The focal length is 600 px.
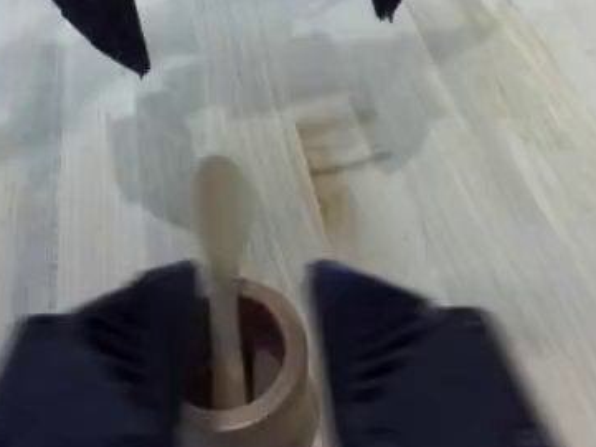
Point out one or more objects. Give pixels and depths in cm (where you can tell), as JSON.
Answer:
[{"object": "wooden cup", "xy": [286, 413], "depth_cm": 21.6}, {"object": "spoon", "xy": [222, 256]}]

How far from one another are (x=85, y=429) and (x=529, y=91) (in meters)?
0.319

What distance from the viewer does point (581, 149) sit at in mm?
330

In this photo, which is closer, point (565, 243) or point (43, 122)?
point (565, 243)

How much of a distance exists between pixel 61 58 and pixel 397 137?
0.225 metres

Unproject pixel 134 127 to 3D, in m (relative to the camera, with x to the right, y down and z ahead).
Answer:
(-0.097, -0.057, 0.352)

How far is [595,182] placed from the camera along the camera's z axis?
31.8 cm

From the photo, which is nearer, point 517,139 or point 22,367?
point 22,367

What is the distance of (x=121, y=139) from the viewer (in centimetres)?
34.7

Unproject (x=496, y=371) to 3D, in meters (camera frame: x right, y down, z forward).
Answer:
(0.042, 0.032, 0.132)

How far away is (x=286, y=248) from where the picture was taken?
301mm

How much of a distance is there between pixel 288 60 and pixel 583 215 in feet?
0.624

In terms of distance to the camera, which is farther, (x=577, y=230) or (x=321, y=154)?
(x=321, y=154)

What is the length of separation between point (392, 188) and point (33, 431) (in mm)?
238

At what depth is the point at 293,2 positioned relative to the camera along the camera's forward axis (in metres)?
0.413

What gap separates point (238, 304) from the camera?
0.748ft

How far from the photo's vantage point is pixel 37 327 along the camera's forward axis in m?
0.145

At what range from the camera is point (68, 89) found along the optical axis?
0.373 metres
